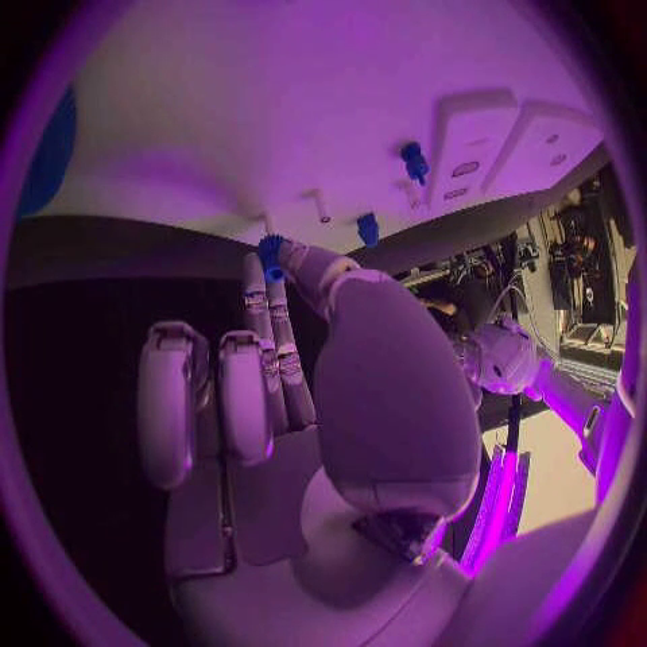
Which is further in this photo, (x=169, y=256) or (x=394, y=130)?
(x=169, y=256)

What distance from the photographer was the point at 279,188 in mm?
99

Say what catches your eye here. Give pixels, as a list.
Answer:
- task board (268,109)

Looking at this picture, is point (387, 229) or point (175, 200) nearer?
point (175, 200)

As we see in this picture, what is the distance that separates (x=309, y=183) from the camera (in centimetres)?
10.3

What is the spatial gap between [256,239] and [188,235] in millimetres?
59

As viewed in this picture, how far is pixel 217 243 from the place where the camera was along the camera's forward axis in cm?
13.2

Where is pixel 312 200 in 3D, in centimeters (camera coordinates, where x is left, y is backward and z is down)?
(0.5, -12.0, -7.0)

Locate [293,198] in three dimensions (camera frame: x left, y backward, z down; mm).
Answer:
(18, -113, -68)

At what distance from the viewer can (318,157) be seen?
8.4cm

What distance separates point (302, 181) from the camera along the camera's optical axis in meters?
0.100

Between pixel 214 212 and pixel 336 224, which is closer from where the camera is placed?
pixel 214 212

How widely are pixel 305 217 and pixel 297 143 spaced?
0.068 meters

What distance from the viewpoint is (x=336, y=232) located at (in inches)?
7.14

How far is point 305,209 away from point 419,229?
184mm

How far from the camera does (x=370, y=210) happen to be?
0.154m

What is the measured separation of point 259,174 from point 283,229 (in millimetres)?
65

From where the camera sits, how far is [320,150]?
0.080m
